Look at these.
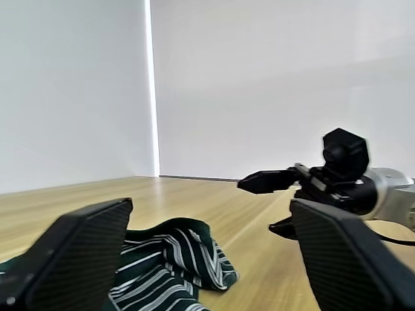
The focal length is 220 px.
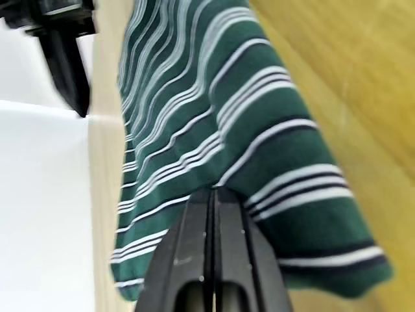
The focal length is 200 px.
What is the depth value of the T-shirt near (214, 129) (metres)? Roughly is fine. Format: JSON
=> {"value_m": 0.11}
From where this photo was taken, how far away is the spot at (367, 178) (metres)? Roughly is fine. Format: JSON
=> {"value_m": 0.08}
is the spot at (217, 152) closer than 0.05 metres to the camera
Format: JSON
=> {"value": false}
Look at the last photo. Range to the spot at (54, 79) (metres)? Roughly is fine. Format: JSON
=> {"value_m": 0.19}
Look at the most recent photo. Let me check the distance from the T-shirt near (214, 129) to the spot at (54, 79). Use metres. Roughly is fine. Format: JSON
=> {"value_m": 0.19}
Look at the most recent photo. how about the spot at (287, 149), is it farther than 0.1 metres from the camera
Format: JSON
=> {"value": false}
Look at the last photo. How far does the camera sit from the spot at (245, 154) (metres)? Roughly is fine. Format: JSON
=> {"value_m": 0.09}
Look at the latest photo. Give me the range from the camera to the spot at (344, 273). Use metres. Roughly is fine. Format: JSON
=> {"value_m": 0.06}
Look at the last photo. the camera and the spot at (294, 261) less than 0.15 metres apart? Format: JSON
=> {"value": true}
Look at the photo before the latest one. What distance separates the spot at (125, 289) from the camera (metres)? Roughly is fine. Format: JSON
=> {"value_m": 0.20}
